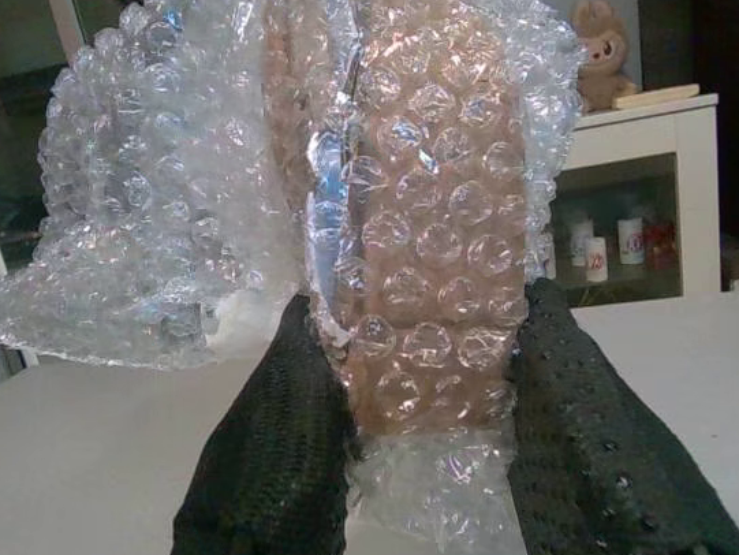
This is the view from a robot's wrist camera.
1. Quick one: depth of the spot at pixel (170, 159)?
About 4.7 in
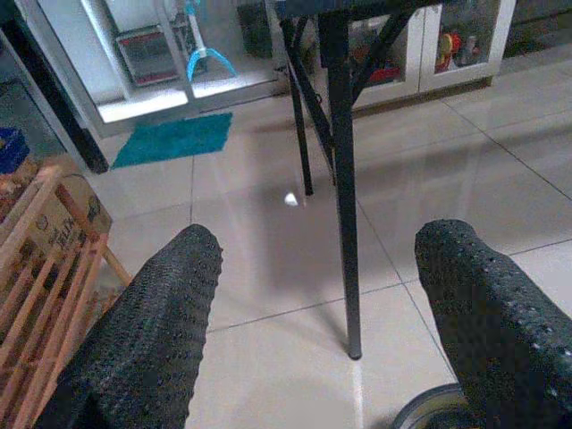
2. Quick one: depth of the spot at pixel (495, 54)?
About 57.8 in
